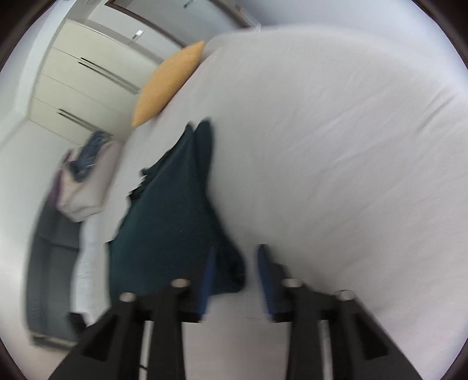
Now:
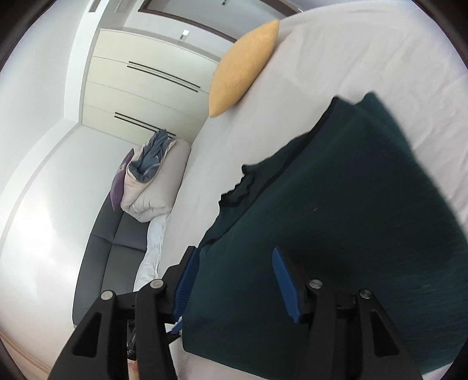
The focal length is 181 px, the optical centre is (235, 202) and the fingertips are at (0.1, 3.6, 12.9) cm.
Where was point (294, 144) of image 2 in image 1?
[165, 155]
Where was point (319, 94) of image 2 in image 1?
[197, 115]
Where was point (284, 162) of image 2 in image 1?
[157, 169]
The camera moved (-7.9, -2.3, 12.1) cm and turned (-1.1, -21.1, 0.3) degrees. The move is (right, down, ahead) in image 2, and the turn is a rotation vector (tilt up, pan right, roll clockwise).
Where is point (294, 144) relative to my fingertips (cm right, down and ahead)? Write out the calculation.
Same point in image 1: (165, 155)
Lens distortion: too large to triangulate
Depth ≈ 19.3 cm
Right of the camera ≈ 6.8 cm
Down from the camera ≈ -6.7 cm
Offset = (right, down, depth) - fingertips = (6.8, -6.7, 19.3) - (0.1, 3.6, 12.9) = (6.7, -10.3, 6.4) cm
Between the fingers? no
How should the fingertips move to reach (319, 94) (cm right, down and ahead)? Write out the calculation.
Same point in image 1: (197, 115)
Lens distortion: too large to triangulate
Depth ≈ 20.8 cm
Right of the camera ≈ 12.2 cm
Down from the camera ≈ -15.8 cm
Offset = (right, down, depth) - fingertips = (12.2, -15.8, 20.8) - (0.1, 3.6, 12.9) = (12.1, -19.4, 7.9) cm
Between the fingers? no
